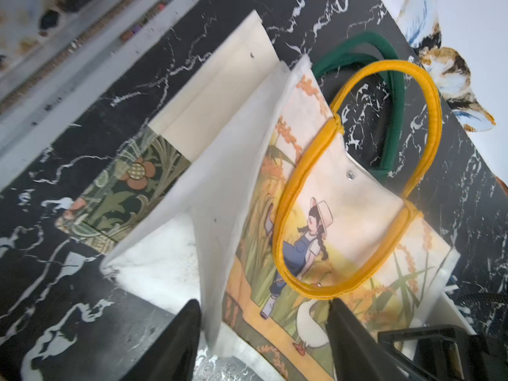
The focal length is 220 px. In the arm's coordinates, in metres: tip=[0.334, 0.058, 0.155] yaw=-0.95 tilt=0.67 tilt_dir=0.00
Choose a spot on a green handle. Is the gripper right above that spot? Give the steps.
Green handle: at (340, 58)
Spot straight below the gripper: (209, 247)
Error right in the picture ≈ 0.172 m
Error up in the picture ≈ 0.229 m
Picture right, in the arm's axes = (cos(yaw), sin(yaw)) = (cos(-0.95), sin(-0.95)) = (0.582, -0.813)
Picture up, in the arm's axes = (-sin(yaw), cos(yaw)) = (0.813, 0.582)
Move = error right × picture right + error up × picture up = 0.172 × (0.582, -0.813) + 0.229 × (0.813, 0.582) = (0.286, -0.007) m
Goal = tip + move = (0.334, 0.058) + (0.286, -0.007) = (0.620, 0.051) m
Distance to move = √(0.286² + (-0.007)²) = 0.286 m
Lined up (within 0.02 m)? 0.286 ≥ 0.02, so no
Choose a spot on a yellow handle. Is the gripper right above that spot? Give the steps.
Yellow handle: at (314, 292)
Spot straight below the gripper: (209, 247)
Error right in the picture ≈ 0.108 m
Error up in the picture ≈ -0.048 m
Picture right, in the arm's axes = (cos(yaw), sin(yaw)) = (cos(-0.95), sin(-0.95)) = (0.582, -0.813)
Picture up, in the arm's axes = (-sin(yaw), cos(yaw)) = (0.813, 0.582)
Move = error right × picture right + error up × picture up = 0.108 × (0.582, -0.813) + (-0.048) × (0.813, 0.582) = (0.024, -0.116) m
Goal = tip + move = (0.334, 0.058) + (0.024, -0.116) = (0.358, -0.058) m
Distance to move = √(0.024² + (-0.116)²) = 0.118 m
Lined up (within 0.02 m)? 0.118 ≥ 0.02, so no
